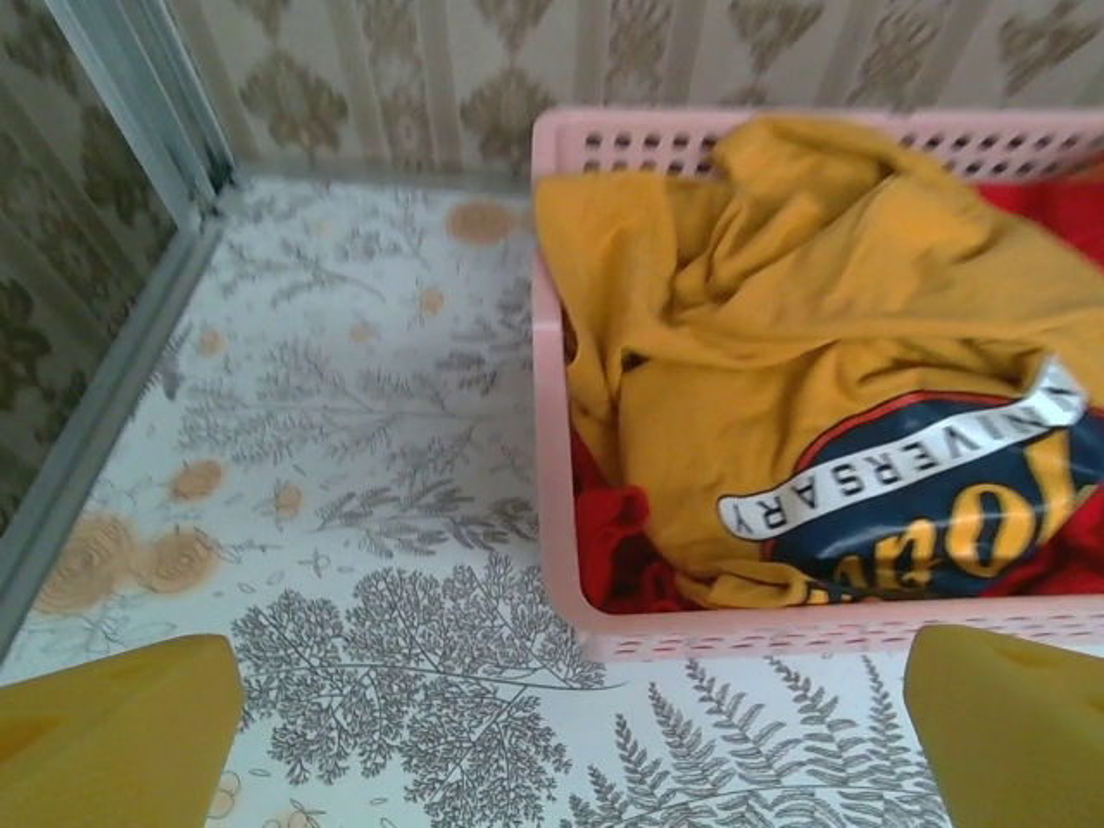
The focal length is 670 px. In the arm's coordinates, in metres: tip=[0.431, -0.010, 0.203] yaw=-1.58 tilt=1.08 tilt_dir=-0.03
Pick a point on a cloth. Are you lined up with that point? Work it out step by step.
Cloth: pixel (818, 332)
Spot straight below the gripper: (551, 804)
Error right in the picture ≈ 0.098 m
Error up in the picture ≈ 0.143 m
Picture right, in the arm's axes = (cos(yaw), sin(yaw)) = (cos(-1.58), sin(-1.58)) = (-0.009, -1.000)
Picture up, in the arm's axes = (-sin(yaw), cos(yaw)) = (1.000, -0.009)
Move = error right × picture right + error up × picture up = 0.098 × (-0.009, -1.000) + 0.143 × (1.000, -0.009) = (0.142, -0.099) m
Target = tip + move = (0.431, -0.010) + (0.142, -0.099) = (0.573, -0.109) m
Distance to move = √(0.142² + (-0.099)²) = 0.173 m
Lined up (within 0.02 m)? 0.173 ≥ 0.02, so no
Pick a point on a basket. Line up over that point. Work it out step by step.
Basket: pixel (984, 145)
Spot straight below the gripper: (551, 804)
Error right in the picture ≈ 0.216 m
Error up in the picture ≈ 0.277 m
Picture right, in the arm's axes = (cos(yaw), sin(yaw)) = (cos(-1.58), sin(-1.58)) = (-0.009, -1.000)
Picture up, in the arm's axes = (-sin(yaw), cos(yaw)) = (1.000, -0.009)
Move = error right × picture right + error up × picture up = 0.216 × (-0.009, -1.000) + 0.277 × (1.000, -0.009) = (0.275, -0.218) m
Target = tip + move = (0.431, -0.010) + (0.275, -0.218) = (0.706, -0.228) m
Distance to move = √(0.275² + (-0.218)²) = 0.351 m
Lined up before the move (within 0.02 m)? 0.351 ≥ 0.02, so no
